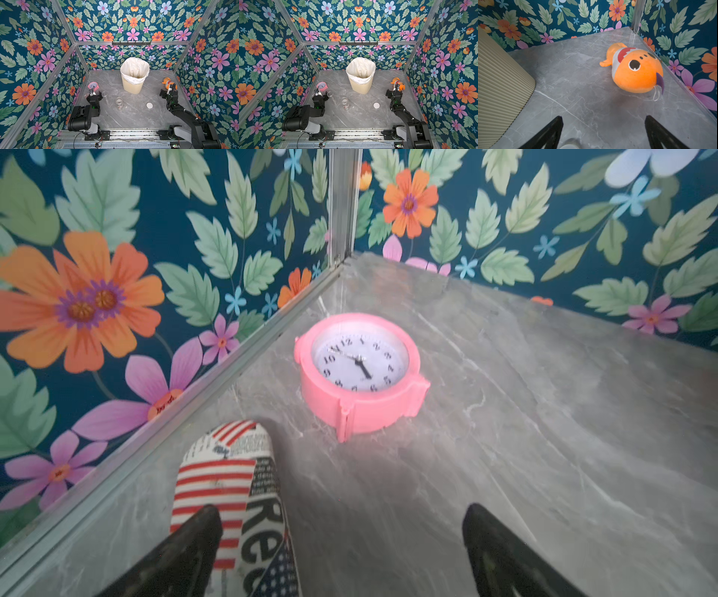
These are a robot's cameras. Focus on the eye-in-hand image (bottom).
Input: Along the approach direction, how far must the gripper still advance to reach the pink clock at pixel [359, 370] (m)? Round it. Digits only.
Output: 0.13
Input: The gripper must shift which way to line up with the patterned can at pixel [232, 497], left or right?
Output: left
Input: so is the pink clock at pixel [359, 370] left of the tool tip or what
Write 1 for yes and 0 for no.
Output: 0
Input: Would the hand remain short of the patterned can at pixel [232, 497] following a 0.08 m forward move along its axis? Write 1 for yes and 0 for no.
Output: 0
